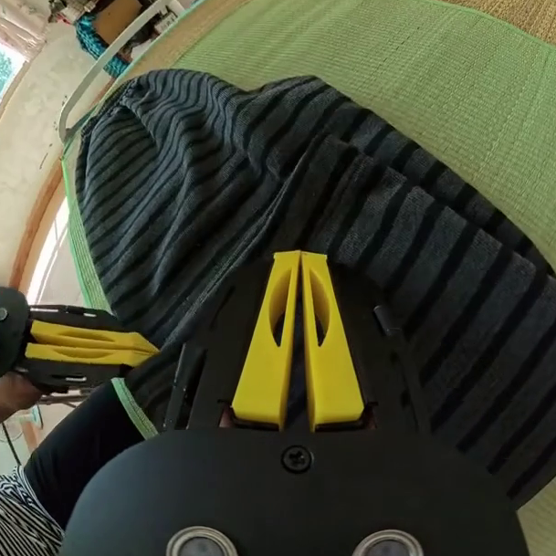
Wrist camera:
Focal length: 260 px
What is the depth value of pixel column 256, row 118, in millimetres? About 163 millimetres
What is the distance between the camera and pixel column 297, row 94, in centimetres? About 15 centimetres
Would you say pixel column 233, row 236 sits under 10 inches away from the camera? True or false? True
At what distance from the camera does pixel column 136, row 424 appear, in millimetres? About 193 millimetres
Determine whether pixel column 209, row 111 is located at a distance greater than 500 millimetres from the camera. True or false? False
